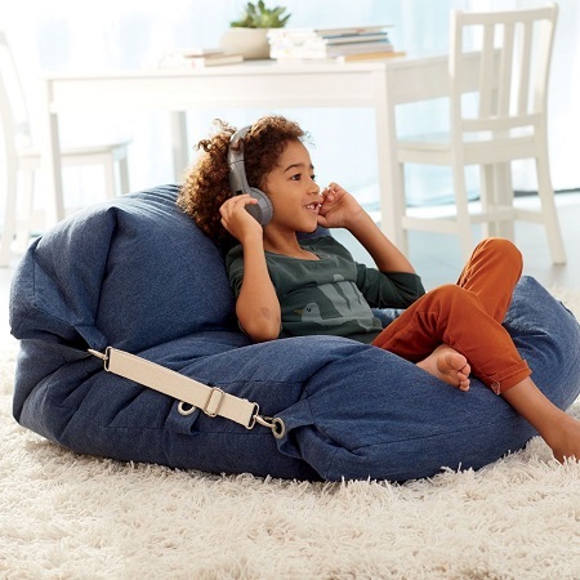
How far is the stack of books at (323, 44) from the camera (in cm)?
585.9
